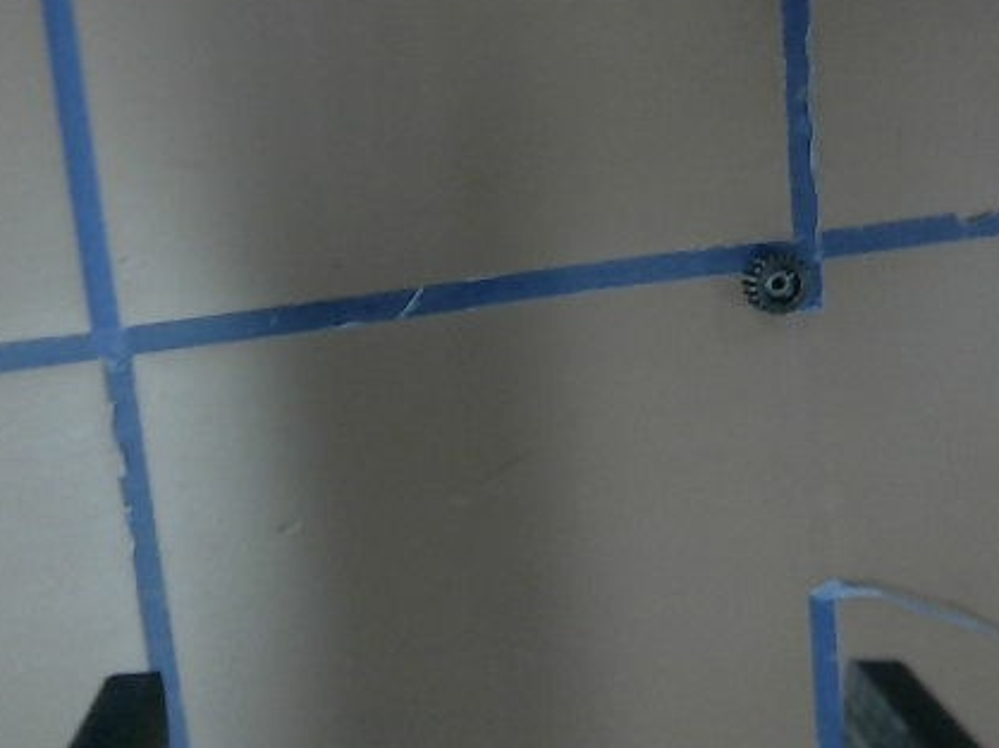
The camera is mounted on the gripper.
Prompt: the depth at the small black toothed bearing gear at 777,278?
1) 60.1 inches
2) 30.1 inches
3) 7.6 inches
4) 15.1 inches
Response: 4)

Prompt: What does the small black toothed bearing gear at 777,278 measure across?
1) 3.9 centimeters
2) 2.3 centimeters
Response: 2)

